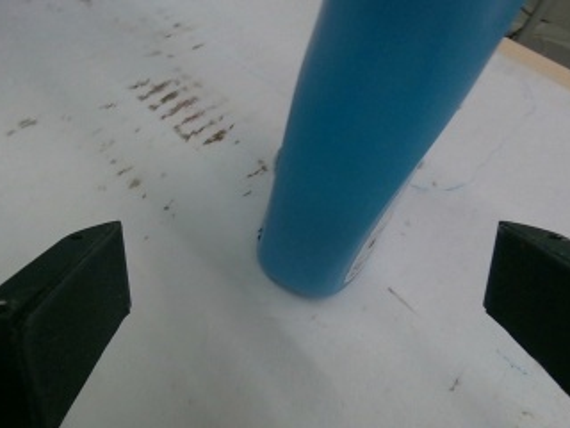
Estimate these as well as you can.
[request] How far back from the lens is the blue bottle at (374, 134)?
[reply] about 0.102 m
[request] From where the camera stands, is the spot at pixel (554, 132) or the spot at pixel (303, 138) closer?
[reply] the spot at pixel (303, 138)
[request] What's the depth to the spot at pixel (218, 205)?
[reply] about 0.194 m
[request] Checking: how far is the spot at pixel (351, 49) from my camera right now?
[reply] about 0.090 m
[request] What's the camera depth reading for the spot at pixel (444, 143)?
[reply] about 0.252 m
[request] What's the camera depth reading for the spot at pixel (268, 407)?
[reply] about 0.143 m
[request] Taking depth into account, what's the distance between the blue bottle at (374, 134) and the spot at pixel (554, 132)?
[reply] about 0.245 m
